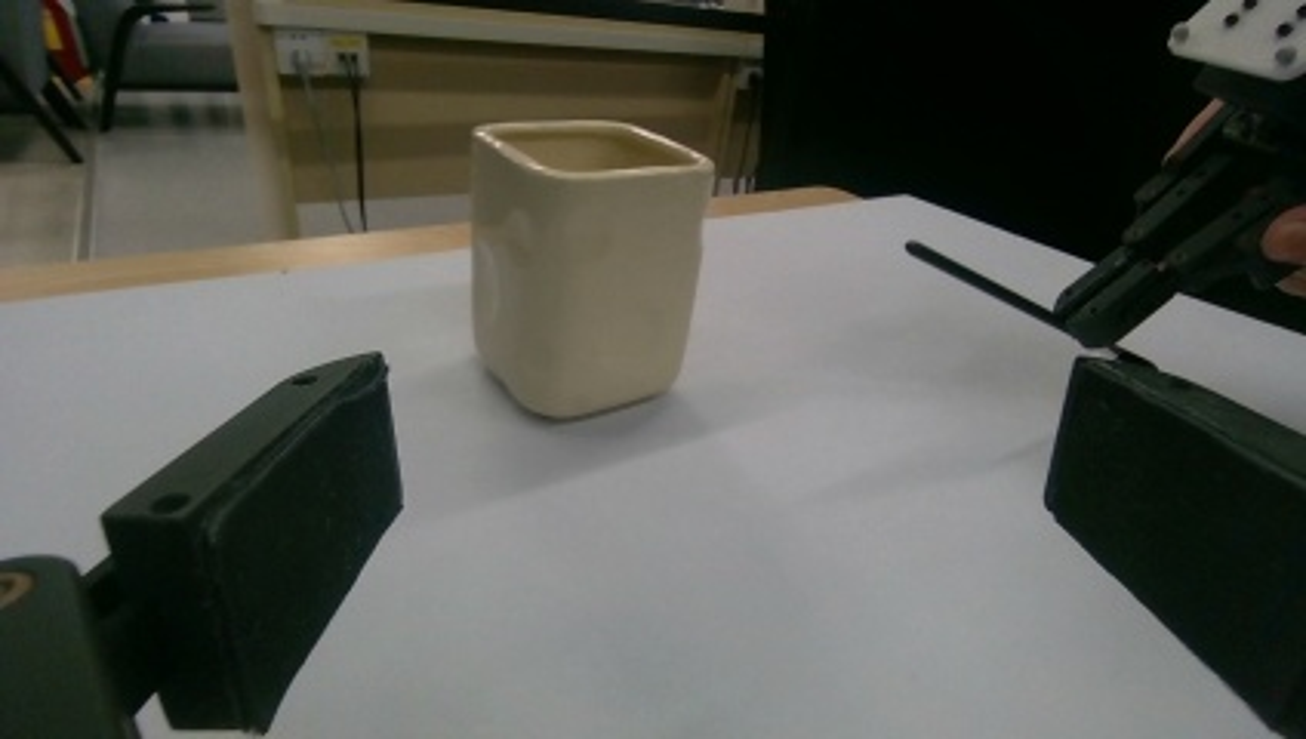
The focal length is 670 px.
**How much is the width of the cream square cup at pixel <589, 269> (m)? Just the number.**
0.096

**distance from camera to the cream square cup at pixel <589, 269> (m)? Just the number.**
0.247

